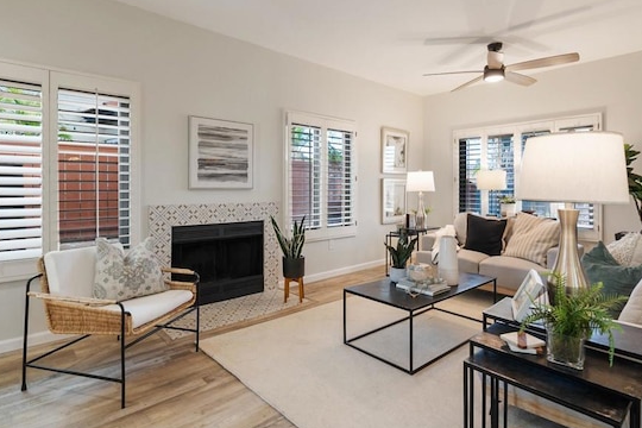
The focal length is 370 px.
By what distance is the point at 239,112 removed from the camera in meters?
3.98

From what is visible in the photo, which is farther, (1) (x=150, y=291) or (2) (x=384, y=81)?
(2) (x=384, y=81)

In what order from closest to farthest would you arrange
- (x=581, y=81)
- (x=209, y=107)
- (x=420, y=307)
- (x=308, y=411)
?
(x=308, y=411)
(x=420, y=307)
(x=209, y=107)
(x=581, y=81)

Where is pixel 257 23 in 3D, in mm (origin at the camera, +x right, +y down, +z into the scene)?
(-632, -1889, 3531)

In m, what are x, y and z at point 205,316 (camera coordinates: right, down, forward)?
(-1.11, 0.97, 3.47)

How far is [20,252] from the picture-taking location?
270 centimetres

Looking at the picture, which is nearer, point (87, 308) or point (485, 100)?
point (87, 308)

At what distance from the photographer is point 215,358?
2635 mm

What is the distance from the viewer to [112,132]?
3092mm

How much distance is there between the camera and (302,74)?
4.57m

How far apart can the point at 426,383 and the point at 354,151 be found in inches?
137

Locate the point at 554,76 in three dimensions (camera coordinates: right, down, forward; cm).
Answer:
(316, -187, 502)

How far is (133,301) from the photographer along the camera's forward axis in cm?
250

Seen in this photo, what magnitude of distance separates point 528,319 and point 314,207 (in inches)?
137

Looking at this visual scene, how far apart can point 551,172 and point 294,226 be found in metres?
3.15

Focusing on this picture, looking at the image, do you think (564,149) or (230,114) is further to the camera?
(230,114)

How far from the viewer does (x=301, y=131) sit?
15.0 ft

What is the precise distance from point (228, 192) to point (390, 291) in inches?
81.7

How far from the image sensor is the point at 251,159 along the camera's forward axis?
13.4 ft

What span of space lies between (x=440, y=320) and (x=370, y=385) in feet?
4.44

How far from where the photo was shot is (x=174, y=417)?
6.49 ft

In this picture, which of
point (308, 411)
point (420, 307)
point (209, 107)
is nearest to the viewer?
point (308, 411)

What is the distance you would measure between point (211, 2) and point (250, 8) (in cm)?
34
